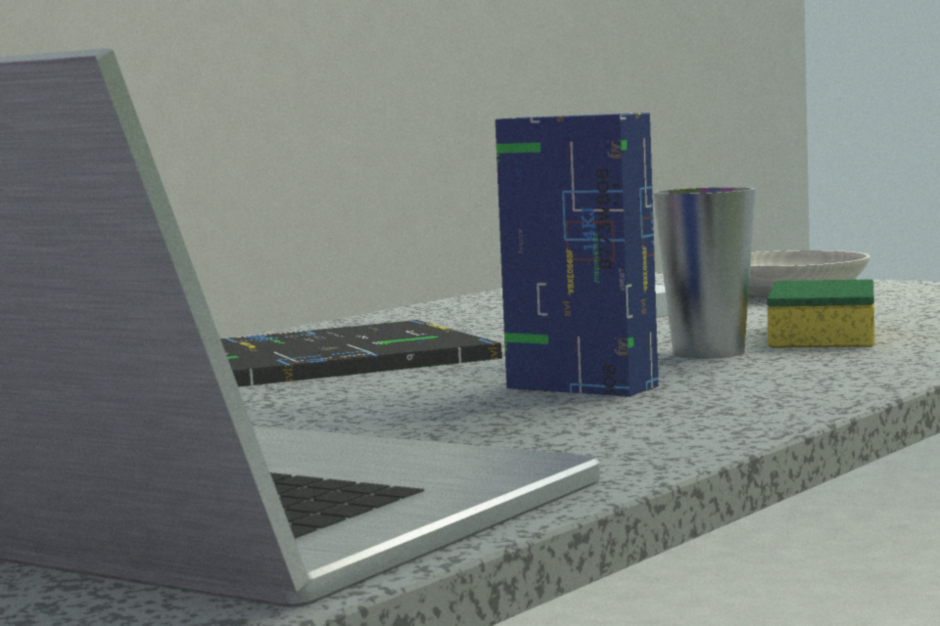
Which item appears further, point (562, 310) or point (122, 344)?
point (562, 310)

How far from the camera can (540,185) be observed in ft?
3.477

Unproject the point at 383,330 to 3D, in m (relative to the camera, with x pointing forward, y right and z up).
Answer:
(1.318, -0.067, -0.013)

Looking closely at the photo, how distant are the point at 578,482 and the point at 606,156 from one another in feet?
0.962

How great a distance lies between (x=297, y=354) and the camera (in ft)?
3.959

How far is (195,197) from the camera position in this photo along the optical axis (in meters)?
4.653

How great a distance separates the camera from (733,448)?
880mm

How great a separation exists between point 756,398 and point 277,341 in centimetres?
40.8

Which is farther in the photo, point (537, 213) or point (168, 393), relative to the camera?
point (537, 213)

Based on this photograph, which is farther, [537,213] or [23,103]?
[537,213]

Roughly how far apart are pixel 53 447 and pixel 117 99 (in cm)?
17.2

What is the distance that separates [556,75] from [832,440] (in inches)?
186.78

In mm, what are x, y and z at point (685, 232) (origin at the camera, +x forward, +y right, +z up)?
(1164, 146, 55)

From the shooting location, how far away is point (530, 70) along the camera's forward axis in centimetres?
551.0

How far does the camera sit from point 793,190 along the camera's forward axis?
652.2 centimetres

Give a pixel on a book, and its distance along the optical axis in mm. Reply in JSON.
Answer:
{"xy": [352, 351], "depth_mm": 1209}

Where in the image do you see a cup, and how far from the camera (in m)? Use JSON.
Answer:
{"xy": [706, 267], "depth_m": 1.165}

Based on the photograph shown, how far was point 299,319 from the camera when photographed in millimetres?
4922

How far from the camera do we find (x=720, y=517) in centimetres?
83.6
